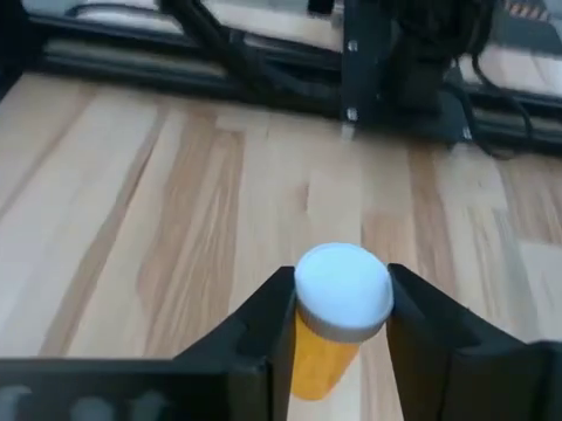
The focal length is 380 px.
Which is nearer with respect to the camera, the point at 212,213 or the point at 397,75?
the point at 212,213

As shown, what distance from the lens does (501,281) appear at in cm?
28.1

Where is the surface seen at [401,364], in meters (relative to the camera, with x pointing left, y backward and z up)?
(-0.027, -0.085, -0.035)

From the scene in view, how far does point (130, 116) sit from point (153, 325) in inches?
7.59

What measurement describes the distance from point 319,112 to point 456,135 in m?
0.12

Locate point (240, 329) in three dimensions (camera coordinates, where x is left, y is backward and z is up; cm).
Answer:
(0.7, -6.9, -2.2)

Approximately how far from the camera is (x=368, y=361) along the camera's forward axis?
0.24 m

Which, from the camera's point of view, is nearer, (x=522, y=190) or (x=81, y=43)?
(x=522, y=190)

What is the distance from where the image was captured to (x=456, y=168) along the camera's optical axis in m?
0.34

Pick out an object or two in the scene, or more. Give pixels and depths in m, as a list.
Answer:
- lifted bottle [334,316]: 0.089 m

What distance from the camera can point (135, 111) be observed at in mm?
342

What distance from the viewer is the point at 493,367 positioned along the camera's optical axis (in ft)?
0.17

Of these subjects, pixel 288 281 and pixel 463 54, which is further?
pixel 463 54

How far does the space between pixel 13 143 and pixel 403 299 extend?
1.115 feet

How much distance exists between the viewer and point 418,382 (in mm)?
75

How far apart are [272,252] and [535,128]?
0.29 meters

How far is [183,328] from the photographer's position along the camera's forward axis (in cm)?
23.9

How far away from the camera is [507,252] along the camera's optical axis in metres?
0.30
